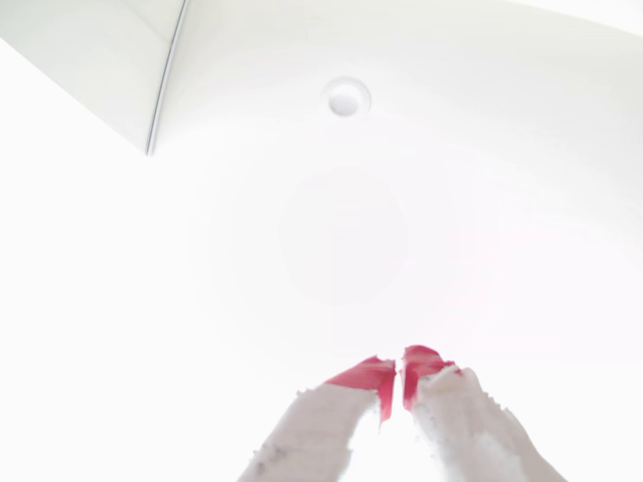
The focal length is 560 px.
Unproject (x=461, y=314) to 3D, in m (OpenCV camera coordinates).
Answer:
(0.188, 0.100, 0.722)

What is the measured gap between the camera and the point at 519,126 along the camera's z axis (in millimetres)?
743

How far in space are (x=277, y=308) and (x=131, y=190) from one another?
0.931ft

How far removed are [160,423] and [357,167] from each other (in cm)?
47.1

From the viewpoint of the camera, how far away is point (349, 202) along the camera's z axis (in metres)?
0.745

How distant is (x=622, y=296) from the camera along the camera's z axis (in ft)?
2.331

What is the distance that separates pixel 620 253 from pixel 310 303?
46.5cm

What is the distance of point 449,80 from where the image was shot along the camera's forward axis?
0.754 m

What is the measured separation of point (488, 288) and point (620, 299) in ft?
0.708

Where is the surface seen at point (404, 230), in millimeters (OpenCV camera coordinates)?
(111, -14, 738)

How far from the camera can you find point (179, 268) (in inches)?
29.85

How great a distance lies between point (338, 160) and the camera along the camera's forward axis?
2.461 feet

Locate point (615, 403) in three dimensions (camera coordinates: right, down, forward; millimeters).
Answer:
(439, 246, 692)

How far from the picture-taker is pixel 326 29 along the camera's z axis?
77.1 centimetres

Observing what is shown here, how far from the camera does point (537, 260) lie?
72.3 cm

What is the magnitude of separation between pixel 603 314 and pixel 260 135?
560mm

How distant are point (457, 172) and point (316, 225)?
207 mm

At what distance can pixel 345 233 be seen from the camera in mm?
743
